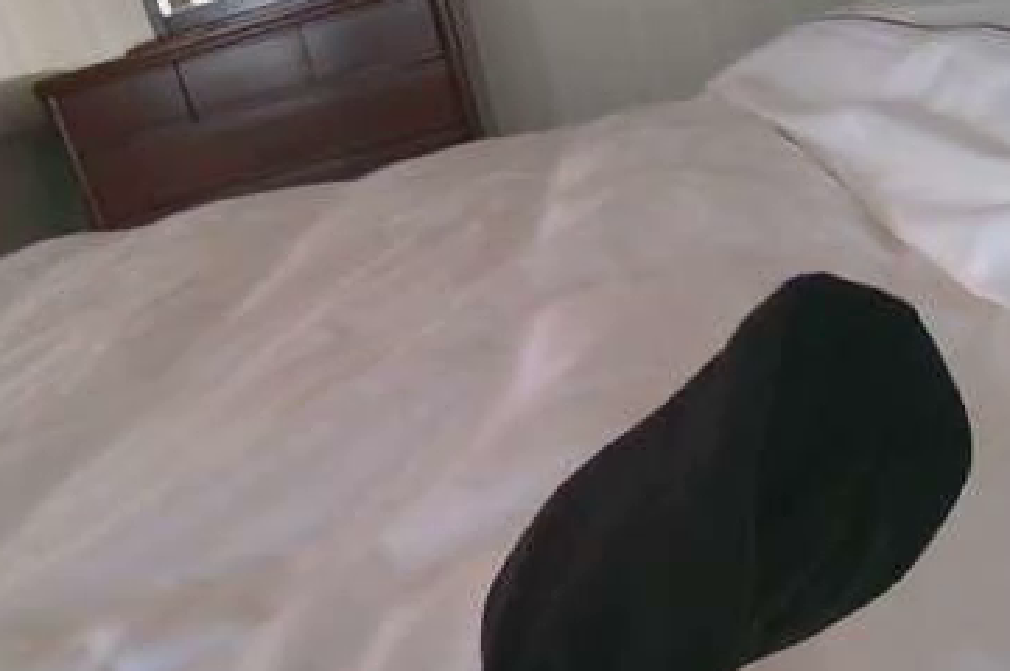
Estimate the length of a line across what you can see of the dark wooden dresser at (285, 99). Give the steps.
Real size ≈ 115.9 cm
Endpoints: (73, 166), (468, 42)
Apparent size = √((468 - 73)² + (166 - 42)²) = 414 px
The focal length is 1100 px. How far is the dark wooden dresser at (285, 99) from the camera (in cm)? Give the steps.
Depth = focal length × real size / apparent size = 1100 × 115.9 / 414 = 307.9 cm
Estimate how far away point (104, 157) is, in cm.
305.6
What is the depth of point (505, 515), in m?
0.486
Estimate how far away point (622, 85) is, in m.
3.371
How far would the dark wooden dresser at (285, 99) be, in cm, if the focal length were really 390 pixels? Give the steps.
Depth = focal length × real size / apparent size = 390 × 115.9 / 414 = 109.2 cm
